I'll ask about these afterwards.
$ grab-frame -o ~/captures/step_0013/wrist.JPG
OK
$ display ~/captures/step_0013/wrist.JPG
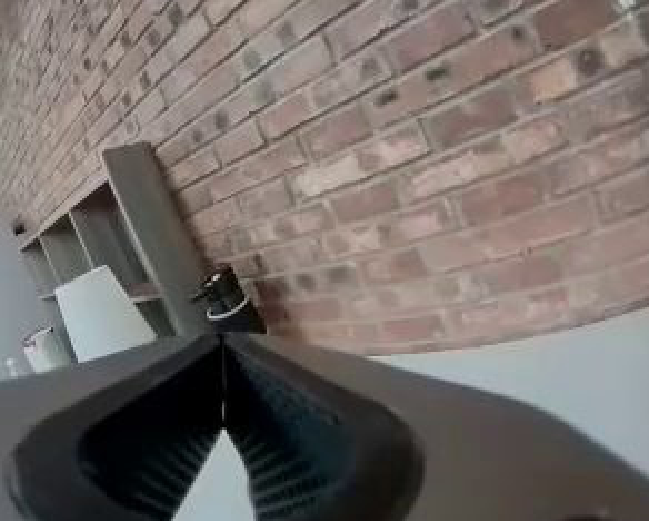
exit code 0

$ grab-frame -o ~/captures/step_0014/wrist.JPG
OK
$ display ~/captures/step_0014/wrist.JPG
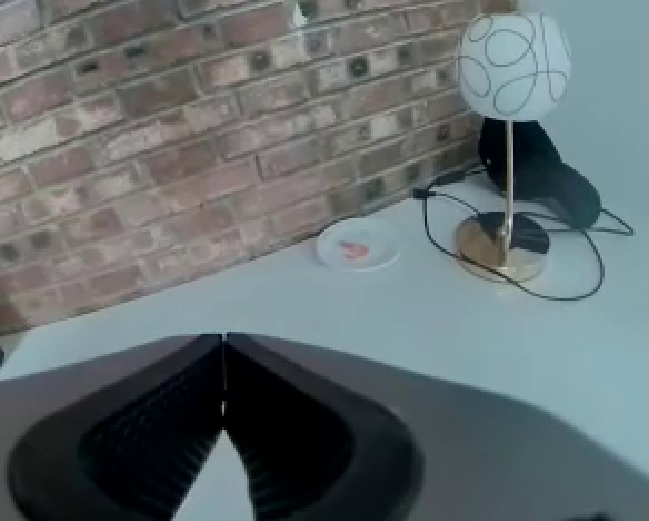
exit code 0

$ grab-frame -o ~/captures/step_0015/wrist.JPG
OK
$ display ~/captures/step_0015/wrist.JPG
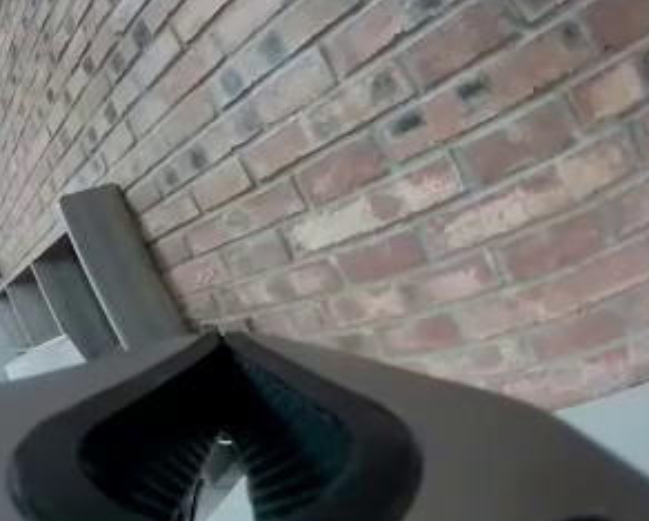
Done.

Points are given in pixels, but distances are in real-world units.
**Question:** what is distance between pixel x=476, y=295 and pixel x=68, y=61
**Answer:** ~32.8 inches

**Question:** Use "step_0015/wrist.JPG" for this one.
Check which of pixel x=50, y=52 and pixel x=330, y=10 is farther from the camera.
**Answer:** pixel x=50, y=52

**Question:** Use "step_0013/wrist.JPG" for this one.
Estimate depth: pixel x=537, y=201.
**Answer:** ~17.3 inches

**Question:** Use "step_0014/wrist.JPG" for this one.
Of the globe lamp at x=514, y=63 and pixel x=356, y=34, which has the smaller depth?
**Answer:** the globe lamp at x=514, y=63

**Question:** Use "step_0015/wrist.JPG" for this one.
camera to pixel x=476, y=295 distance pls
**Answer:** ~16.1 inches

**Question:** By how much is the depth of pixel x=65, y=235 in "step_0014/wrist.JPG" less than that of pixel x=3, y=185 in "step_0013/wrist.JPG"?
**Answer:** 31.9 inches

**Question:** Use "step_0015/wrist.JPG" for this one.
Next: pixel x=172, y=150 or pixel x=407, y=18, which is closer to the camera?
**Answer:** pixel x=407, y=18

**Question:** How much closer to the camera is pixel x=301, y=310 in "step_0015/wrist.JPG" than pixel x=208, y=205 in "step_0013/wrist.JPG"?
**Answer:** 6.1 inches

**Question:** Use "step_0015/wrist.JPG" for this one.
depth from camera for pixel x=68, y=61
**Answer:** ~18.9 inches

